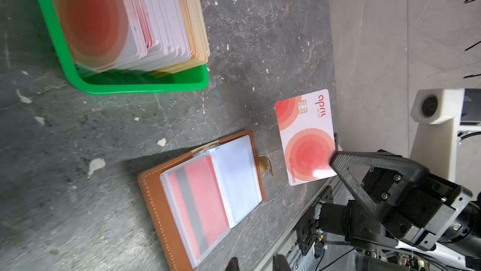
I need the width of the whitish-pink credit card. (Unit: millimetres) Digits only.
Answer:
53
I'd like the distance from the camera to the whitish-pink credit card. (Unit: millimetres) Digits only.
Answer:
189
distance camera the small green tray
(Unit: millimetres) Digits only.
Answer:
166
